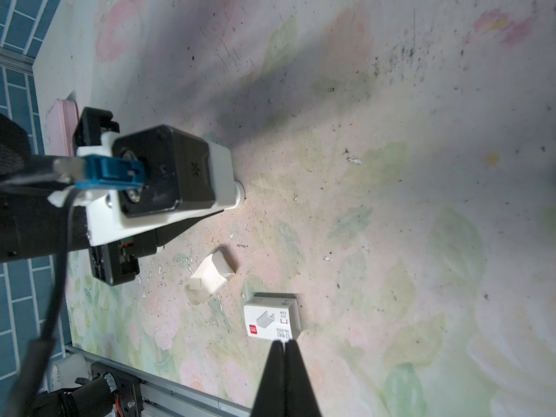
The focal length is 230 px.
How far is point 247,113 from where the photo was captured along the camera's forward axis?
0.798 ft

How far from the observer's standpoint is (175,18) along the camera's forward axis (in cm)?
30.3

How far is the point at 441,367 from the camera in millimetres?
156

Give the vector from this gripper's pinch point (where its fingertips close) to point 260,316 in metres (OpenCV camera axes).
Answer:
(-0.017, 0.044, 0.131)

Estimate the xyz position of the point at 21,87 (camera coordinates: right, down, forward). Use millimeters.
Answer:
(-701, -309, 668)

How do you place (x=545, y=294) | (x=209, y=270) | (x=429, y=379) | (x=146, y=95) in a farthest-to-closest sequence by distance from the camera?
(x=146, y=95)
(x=209, y=270)
(x=429, y=379)
(x=545, y=294)

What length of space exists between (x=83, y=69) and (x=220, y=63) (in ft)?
1.253

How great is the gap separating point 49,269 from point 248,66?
0.763 meters

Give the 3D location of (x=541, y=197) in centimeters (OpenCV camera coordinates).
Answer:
(14.7, -0.6, 12.9)

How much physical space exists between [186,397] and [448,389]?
33.2 centimetres

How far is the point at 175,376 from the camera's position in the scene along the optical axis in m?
0.341

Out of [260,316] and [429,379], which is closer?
[429,379]

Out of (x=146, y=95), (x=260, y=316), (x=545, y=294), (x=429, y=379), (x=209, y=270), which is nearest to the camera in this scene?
(x=545, y=294)

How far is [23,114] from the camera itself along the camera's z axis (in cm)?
65.9

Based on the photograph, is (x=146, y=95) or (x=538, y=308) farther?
(x=146, y=95)

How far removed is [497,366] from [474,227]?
0.268 feet

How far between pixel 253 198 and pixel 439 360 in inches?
7.67

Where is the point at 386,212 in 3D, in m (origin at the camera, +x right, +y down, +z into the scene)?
(0.081, 0.003, 0.173)

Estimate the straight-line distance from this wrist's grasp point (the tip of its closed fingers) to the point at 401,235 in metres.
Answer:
0.122

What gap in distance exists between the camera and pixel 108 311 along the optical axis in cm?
46.2

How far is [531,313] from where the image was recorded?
0.131m

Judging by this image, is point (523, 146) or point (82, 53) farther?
point (82, 53)

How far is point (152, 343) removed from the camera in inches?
14.68

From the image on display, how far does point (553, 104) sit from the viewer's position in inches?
4.95

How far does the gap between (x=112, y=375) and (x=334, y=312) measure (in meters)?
0.480

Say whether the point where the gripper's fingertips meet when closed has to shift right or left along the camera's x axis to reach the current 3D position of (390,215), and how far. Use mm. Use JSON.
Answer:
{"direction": "right", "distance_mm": 82}

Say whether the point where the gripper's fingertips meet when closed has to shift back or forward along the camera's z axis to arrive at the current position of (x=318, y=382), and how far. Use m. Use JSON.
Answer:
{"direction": "back", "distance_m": 0.022}
